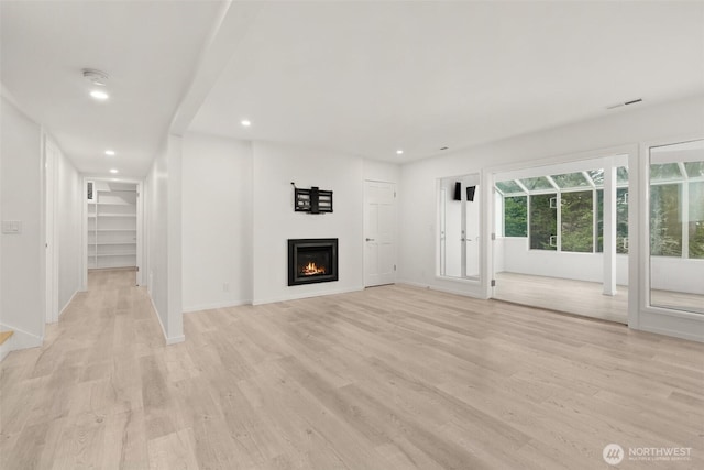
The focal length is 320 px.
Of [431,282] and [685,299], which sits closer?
[685,299]

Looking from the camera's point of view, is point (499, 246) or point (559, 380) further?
point (499, 246)

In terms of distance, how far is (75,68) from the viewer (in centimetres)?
243

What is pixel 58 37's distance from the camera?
6.70 ft

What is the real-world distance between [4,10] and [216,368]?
2.71 metres

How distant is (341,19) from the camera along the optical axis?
2156 millimetres

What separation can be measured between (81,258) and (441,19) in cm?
772

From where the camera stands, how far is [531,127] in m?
4.54

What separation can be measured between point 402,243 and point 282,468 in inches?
227

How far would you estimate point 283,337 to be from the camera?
357 cm

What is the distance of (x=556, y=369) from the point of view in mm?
2744

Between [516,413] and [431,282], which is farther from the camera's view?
[431,282]

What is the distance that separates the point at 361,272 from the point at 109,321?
13.2 feet

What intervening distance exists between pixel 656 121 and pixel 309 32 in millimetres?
4123

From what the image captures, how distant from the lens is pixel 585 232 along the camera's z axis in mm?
7812

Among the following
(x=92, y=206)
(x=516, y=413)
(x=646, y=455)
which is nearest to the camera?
(x=646, y=455)

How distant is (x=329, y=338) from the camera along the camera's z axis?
3537mm

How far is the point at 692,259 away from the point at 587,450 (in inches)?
145

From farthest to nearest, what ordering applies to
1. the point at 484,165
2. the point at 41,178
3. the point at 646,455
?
the point at 484,165, the point at 41,178, the point at 646,455

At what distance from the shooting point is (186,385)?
248 centimetres

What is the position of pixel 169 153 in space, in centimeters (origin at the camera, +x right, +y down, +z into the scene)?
(-196, -88, 346)

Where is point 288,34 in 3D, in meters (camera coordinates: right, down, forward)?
(-0.46, -1.45, 2.31)

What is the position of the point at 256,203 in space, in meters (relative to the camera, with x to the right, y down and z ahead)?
(-1.52, -0.51, 5.11)
